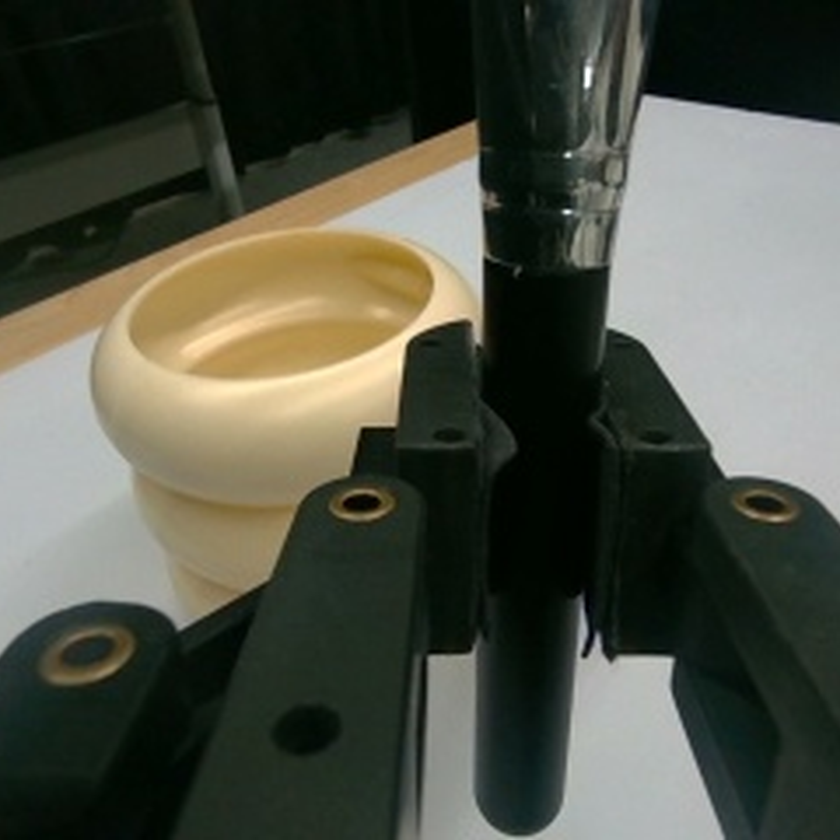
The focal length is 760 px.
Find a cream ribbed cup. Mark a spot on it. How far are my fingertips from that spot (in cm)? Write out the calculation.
Where the fingertips would meet: at (537, 433), depth: about 11.2 cm
Cream ribbed cup: at (253, 341), depth: about 23.9 cm
Forward = object depth - fingertip depth = 23.9 - 11.2 = 12.7 cm
Right of the fingertips: about -7.8 cm
Down from the fingertips: about -2.7 cm
Distance = sqrt(forward^2 + right^2 + down^2) = sqrt(12.7^2 + (-7.8)^2 + (-2.7)^2) = 15.1 cm
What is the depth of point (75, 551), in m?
0.265
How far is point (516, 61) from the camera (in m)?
0.079
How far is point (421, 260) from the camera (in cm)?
20.9
